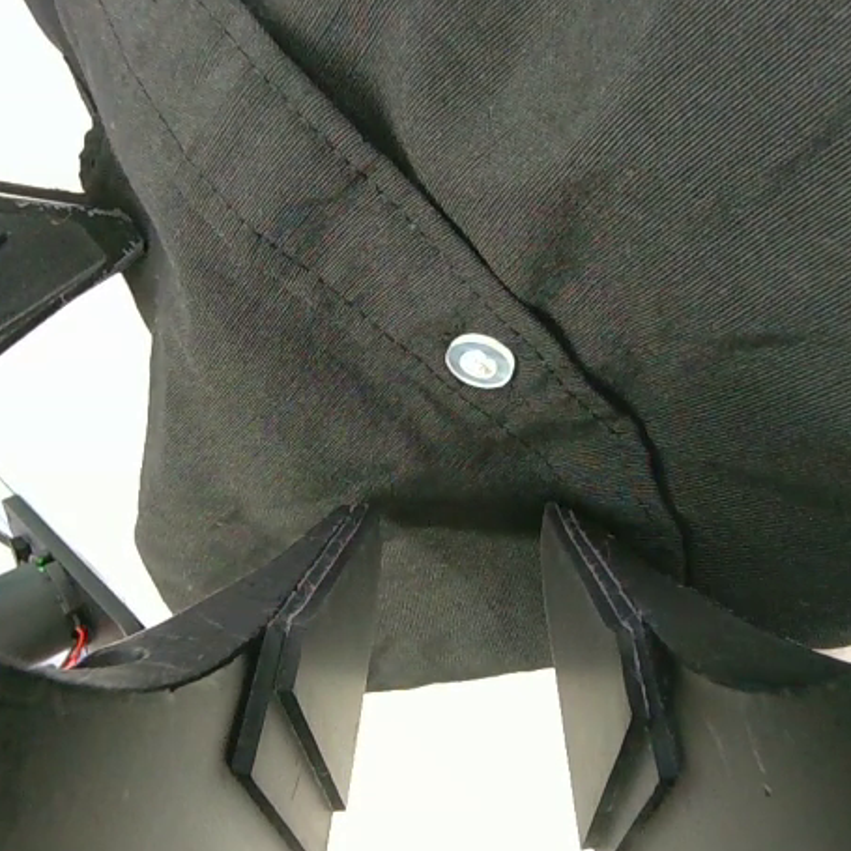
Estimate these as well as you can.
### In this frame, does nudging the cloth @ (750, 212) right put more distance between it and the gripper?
Yes.

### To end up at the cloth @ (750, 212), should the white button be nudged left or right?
Right.

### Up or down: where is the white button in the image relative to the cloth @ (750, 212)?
Down.

